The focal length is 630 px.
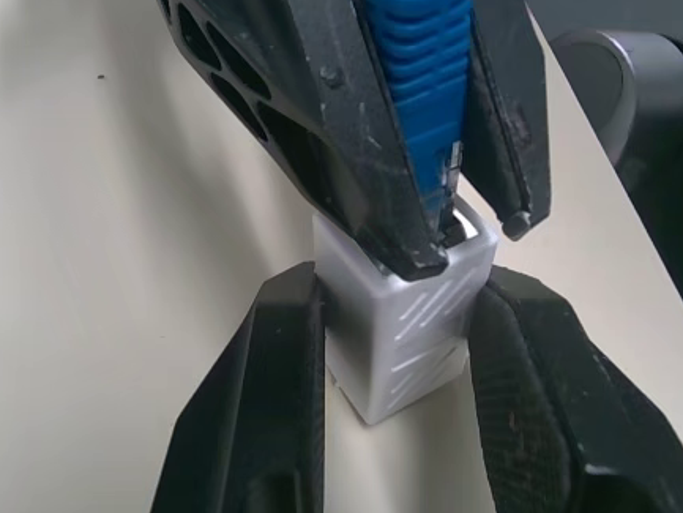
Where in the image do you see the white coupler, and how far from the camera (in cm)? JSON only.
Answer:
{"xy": [399, 308], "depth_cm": 7.9}

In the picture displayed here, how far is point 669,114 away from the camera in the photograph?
29.5cm

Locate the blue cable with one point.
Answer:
(420, 19)

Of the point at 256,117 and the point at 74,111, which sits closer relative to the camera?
the point at 256,117

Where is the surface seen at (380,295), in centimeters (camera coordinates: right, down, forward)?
(0.5, 0.5, 7.6)

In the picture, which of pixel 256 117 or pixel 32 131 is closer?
pixel 256 117

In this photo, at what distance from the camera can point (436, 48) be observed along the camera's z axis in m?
0.062

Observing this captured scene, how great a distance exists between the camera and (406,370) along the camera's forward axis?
0.300 feet

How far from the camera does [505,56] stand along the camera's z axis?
0.069m

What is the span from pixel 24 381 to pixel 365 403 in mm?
58

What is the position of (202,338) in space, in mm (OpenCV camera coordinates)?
(-25, 14, 112)

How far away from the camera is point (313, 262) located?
0.095 m

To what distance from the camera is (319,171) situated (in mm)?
72

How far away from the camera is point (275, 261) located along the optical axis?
122 mm

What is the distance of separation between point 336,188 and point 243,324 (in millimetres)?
20

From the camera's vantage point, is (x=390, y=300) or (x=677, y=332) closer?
(x=390, y=300)

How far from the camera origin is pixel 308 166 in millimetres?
73

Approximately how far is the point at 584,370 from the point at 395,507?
1.73 inches

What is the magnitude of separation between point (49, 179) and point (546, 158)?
0.100 meters
